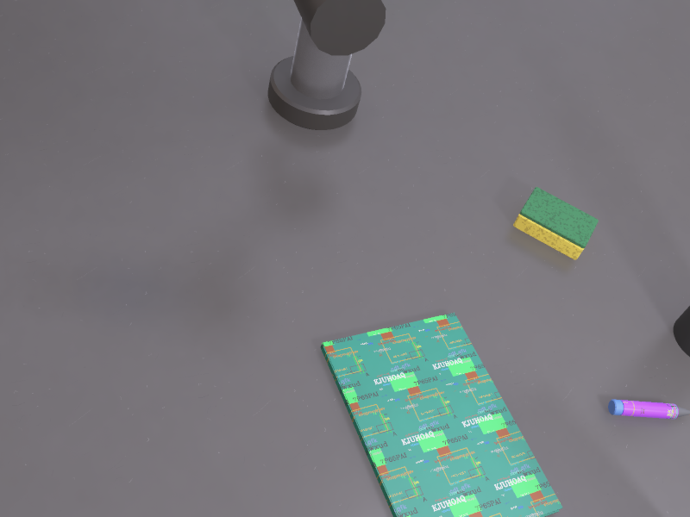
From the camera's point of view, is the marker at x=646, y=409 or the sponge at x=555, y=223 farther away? sponge
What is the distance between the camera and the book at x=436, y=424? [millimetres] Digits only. 819
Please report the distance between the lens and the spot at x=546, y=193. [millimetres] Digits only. 1051
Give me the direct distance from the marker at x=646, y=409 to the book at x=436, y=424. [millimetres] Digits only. 245
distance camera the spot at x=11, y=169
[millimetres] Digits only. 930
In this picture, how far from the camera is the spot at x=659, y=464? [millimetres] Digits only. 856
